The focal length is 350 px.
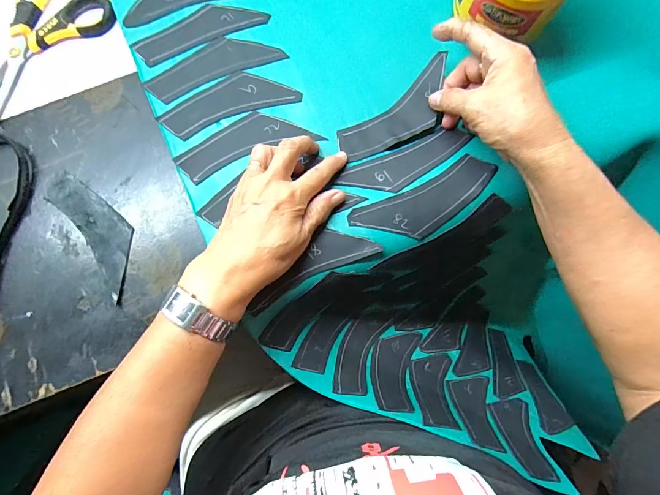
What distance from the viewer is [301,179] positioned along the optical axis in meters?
0.30

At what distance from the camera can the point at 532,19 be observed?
1.057 ft

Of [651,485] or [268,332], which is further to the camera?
[268,332]

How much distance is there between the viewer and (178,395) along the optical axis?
255 millimetres

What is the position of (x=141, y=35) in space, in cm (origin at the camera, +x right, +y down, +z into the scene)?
(-19.1, -21.6, 35.0)

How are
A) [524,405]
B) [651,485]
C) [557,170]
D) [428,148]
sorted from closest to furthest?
[651,485] < [557,170] < [428,148] < [524,405]

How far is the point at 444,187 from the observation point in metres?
0.33

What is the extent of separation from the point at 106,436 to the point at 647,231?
1.332ft

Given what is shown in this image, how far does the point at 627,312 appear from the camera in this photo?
10.01 inches

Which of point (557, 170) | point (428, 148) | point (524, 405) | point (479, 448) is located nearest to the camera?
point (557, 170)

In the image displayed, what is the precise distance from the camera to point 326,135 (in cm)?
34.9

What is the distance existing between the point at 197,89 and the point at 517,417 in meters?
0.48

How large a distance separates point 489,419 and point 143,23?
1.756ft

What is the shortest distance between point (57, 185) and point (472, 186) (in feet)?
1.29

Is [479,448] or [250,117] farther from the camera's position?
[250,117]

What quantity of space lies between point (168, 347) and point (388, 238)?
0.659ft

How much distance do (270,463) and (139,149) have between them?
0.31 metres

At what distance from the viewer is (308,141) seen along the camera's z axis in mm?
317

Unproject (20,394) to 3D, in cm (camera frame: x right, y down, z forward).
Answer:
(-27.4, 13.1, 30.4)

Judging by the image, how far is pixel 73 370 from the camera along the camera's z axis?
0.31 meters

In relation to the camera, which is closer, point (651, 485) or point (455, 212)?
point (651, 485)

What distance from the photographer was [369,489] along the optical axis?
0.675 ft

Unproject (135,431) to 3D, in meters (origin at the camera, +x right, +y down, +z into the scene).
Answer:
(-0.134, 0.126, 0.237)
